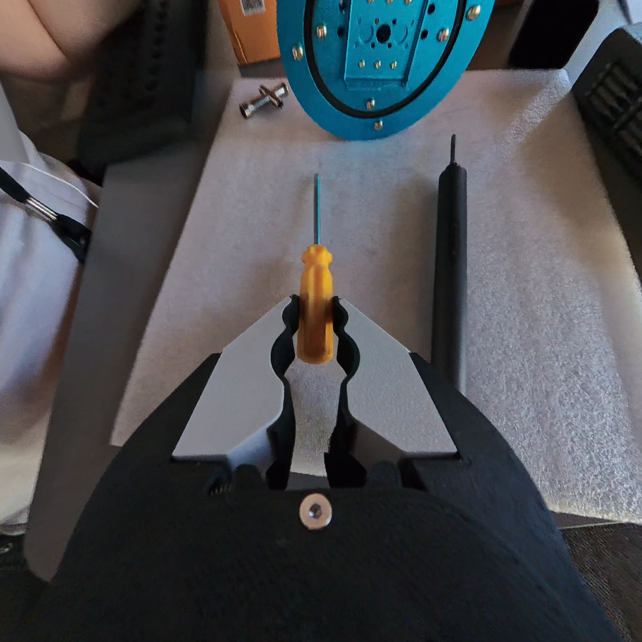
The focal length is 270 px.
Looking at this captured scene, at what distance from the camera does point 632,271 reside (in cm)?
15.5

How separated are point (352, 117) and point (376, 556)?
0.788ft

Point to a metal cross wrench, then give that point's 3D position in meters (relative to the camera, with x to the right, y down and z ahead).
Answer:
(264, 100), at (-0.047, -0.185, 0.230)

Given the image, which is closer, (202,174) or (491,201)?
(491,201)

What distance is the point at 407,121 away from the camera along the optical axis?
20.2 centimetres

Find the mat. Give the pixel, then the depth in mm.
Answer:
(523, 278), 160 mm

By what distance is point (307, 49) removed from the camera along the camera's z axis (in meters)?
0.165

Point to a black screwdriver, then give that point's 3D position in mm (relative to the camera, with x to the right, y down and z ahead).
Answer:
(449, 260), at (72, -33, 153)

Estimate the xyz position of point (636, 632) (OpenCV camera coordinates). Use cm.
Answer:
(67.4, 66.6, 58.0)

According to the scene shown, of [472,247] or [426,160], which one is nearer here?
[472,247]

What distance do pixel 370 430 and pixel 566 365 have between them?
5.31 inches

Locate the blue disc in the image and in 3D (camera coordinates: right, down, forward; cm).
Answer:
[382,108], at (4.4, -14.9, 19.3)

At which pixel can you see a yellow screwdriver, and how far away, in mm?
(316,271), 148 mm

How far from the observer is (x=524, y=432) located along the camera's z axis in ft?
0.429

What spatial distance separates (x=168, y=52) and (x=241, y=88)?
7.1 cm

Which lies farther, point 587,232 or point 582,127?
point 582,127

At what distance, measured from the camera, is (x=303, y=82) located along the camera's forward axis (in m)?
0.178

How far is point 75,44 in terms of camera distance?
279 millimetres

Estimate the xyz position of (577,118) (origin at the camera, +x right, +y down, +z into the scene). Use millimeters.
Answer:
(188, -148, 201)

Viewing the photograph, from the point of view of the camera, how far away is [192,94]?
9.43 inches

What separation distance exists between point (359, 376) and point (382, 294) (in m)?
0.090

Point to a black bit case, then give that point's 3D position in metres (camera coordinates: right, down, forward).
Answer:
(618, 102), at (0.199, -0.146, 0.183)

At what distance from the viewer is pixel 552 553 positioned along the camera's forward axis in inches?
1.89
